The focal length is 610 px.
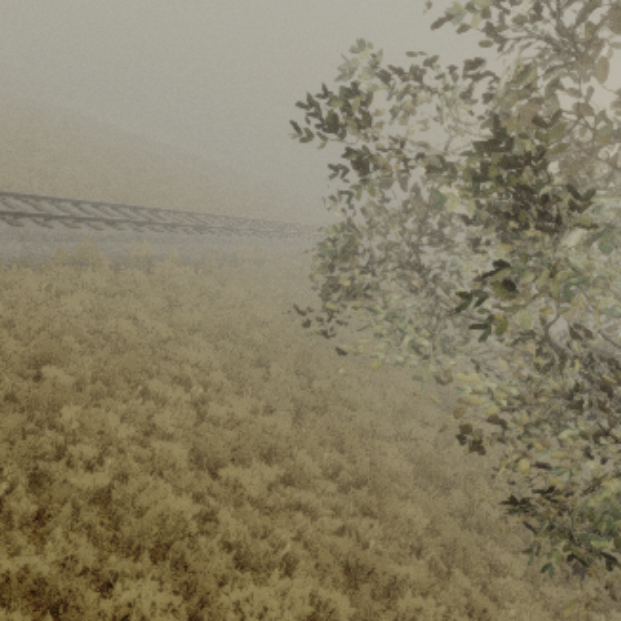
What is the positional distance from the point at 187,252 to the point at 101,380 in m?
10.9

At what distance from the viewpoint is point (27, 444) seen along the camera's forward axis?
275 inches

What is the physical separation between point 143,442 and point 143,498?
2.21m

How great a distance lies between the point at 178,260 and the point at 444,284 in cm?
918

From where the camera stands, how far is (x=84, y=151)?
32309mm

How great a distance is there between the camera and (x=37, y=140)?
29378mm

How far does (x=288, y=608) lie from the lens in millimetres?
6979

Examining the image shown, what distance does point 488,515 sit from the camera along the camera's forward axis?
12462 millimetres

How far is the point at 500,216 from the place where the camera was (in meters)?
7.72

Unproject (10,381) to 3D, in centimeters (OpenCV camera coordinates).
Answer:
(-459, 110, 870)

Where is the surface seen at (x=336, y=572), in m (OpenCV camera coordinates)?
(0.30, 3.43, 7.97)

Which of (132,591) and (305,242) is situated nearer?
(132,591)

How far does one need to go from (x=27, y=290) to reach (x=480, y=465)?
10530 millimetres

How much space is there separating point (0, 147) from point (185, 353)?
17946 mm

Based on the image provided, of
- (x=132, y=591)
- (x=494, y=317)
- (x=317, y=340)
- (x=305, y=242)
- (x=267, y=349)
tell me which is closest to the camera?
(x=132, y=591)

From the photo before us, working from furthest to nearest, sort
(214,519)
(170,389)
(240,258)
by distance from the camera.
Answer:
(240,258) > (170,389) > (214,519)

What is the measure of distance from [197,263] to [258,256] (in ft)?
15.6

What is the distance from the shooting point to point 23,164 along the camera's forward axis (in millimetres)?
22953

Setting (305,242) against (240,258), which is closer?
(240,258)

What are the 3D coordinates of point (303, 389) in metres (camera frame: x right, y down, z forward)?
(-0.23, 1.88, 14.44)

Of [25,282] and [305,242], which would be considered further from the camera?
[305,242]

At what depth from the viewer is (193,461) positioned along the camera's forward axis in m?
9.56
